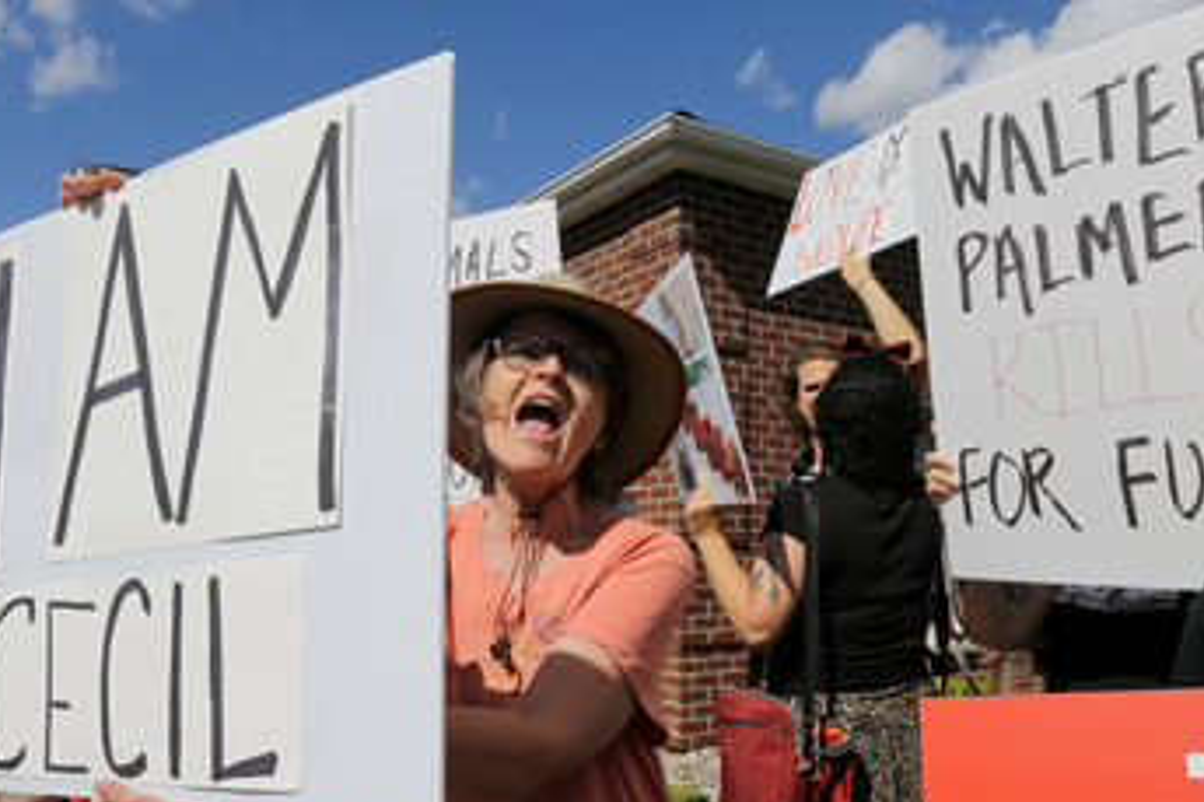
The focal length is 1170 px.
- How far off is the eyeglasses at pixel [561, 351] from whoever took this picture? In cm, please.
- About 146.3 cm.
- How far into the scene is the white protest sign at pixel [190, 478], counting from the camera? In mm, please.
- About 1192 mm.
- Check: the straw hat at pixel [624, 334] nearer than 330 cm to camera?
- Yes.
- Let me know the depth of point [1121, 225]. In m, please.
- About 1.532 m.
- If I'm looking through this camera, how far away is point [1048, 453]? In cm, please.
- About 158.4 cm.
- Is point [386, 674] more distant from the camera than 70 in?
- No.
